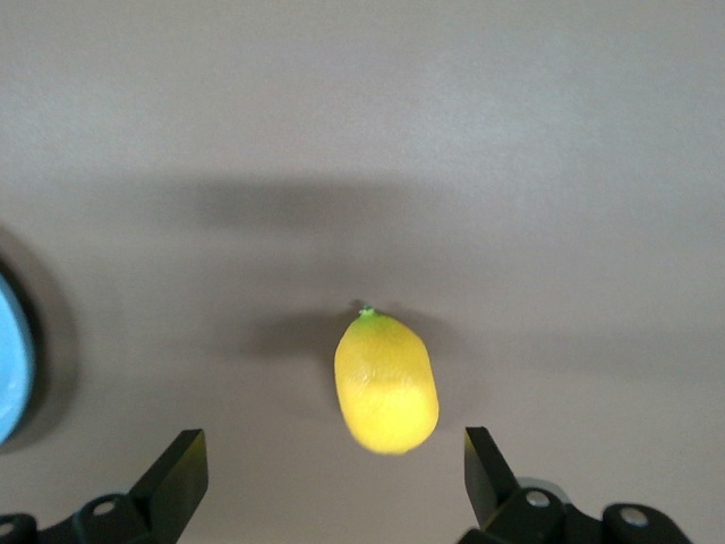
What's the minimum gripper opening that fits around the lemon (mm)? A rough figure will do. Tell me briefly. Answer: Maybe 57 mm.
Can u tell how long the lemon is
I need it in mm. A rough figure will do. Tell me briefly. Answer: My estimate is 88 mm.
